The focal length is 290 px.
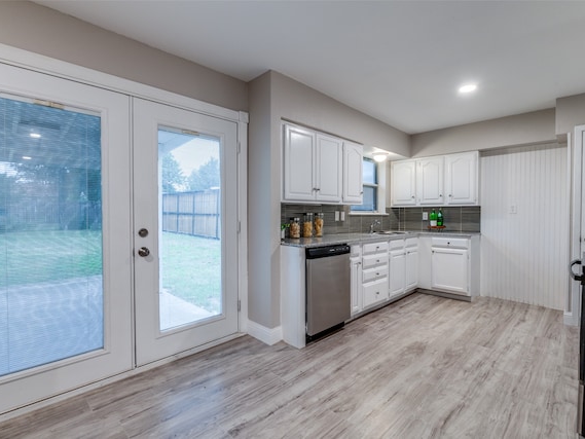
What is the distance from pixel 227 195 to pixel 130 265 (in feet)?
3.30

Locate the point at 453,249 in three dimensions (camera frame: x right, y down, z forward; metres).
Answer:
(2.29, 0.42, 4.03)

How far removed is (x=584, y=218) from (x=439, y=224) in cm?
185

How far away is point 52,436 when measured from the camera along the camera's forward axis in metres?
1.69

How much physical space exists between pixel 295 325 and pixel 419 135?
12.2 ft

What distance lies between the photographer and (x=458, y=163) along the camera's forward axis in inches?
167

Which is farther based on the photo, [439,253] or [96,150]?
[439,253]

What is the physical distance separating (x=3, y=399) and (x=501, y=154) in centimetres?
560

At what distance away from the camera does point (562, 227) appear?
3606 mm

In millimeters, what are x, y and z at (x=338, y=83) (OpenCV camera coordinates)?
(485, -1401, 3003)

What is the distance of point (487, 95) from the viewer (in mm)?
3151

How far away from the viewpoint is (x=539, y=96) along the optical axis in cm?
312

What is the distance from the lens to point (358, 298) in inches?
129

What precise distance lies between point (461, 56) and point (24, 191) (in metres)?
3.36

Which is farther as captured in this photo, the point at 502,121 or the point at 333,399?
the point at 502,121

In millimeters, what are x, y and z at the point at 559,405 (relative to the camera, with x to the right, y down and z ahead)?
(1705, 1185, 1782)

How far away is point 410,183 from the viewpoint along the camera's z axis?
475cm

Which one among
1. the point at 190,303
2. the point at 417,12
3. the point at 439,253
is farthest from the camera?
the point at 439,253

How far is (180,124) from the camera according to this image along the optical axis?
255 centimetres

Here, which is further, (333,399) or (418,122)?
(418,122)

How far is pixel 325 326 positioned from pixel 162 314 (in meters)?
1.46

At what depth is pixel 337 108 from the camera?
3436 millimetres

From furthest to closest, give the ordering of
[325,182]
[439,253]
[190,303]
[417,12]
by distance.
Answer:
[439,253], [325,182], [190,303], [417,12]
